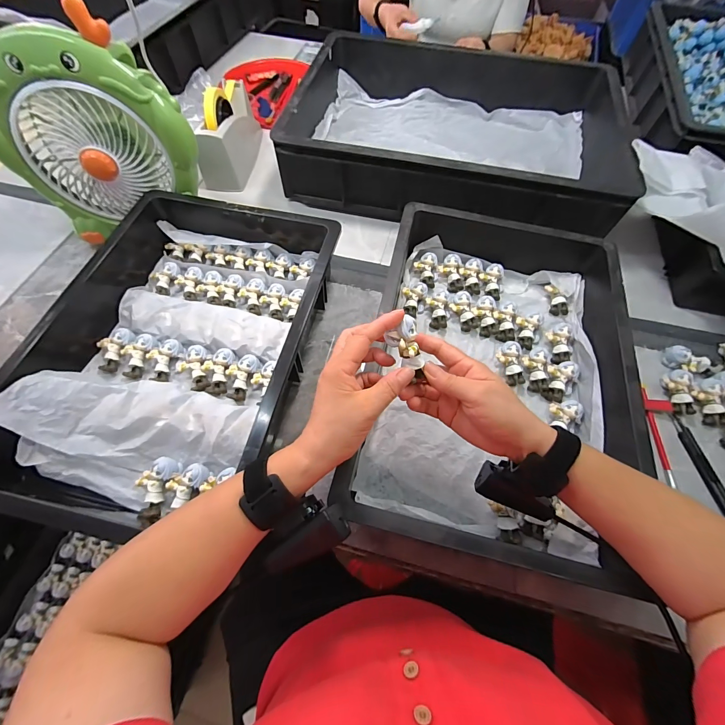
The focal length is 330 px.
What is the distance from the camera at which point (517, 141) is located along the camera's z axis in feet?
2.382

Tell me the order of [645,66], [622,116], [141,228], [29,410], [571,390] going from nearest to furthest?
[29,410] < [571,390] < [141,228] < [622,116] < [645,66]

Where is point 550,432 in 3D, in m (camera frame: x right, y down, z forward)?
(0.165, 0.061, 0.286)

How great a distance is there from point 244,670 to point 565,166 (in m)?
1.029

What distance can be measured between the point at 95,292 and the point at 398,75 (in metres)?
0.733

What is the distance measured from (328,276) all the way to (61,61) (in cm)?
38.4

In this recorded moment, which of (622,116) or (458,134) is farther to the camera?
(458,134)

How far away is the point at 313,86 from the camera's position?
2.008 ft

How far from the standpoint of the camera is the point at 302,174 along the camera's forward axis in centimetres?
57.5

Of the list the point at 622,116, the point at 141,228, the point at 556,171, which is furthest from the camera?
the point at 556,171

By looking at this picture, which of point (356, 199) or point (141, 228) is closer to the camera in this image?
point (141, 228)

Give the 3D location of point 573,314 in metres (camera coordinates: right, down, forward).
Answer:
(0.322, -0.073, 0.499)

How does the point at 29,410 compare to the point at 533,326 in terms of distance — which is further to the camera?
the point at 533,326

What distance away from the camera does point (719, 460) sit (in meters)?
0.406

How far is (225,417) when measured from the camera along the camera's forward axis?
0.396 m

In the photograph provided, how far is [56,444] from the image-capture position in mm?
372

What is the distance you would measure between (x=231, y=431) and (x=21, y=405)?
0.744ft

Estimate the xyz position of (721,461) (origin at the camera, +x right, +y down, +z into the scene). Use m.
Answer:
(0.445, 0.122, 0.405)

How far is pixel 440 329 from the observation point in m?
0.504

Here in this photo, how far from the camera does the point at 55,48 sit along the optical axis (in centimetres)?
36.6

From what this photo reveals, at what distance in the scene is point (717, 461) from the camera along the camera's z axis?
1.330ft

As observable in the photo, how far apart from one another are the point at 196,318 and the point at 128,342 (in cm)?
9.7

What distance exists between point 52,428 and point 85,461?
0.165 ft
